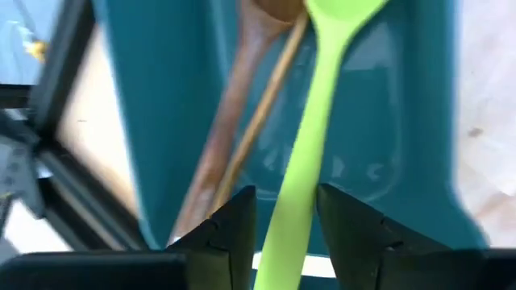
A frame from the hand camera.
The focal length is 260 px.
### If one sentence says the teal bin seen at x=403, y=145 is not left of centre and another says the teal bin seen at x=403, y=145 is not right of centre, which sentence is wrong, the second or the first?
the second

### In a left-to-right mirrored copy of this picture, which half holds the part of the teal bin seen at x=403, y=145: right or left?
left

